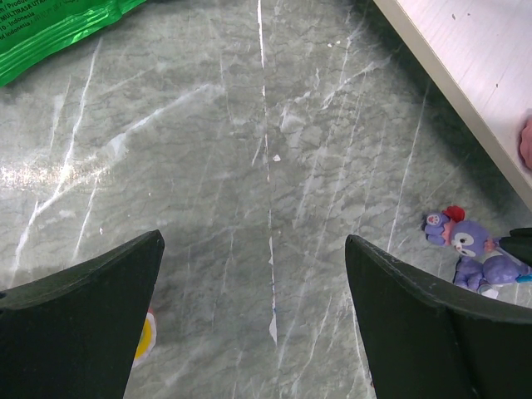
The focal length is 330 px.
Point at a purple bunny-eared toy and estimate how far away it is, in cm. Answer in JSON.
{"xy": [485, 268], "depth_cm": 32.6}
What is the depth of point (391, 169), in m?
0.322
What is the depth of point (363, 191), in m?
0.307
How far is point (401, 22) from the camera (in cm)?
25.4
